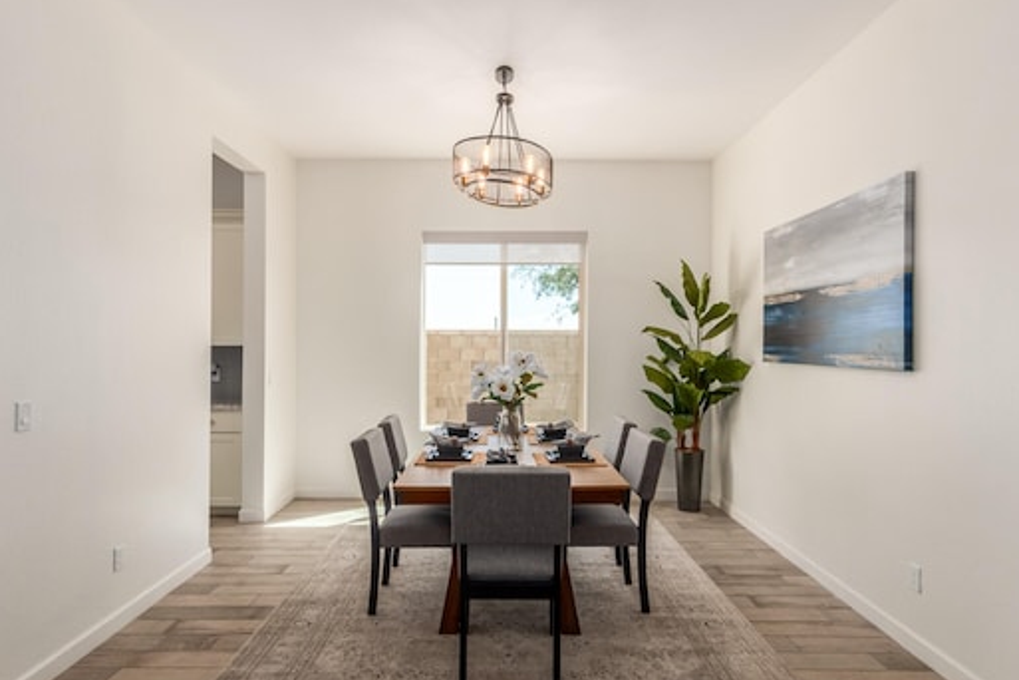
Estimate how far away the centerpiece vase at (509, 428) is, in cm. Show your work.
Edge pixels: (509, 405), (514, 453)
Actual size ~ 25.2 cm
Apparent size = sqrt((514 - 509)**2 + (453 - 405)**2) = 48 px
Focal length ~ 720 px
Distance = focal length * actual size / apparent size = 720 * 25.2 / 48 = 378.0 cm
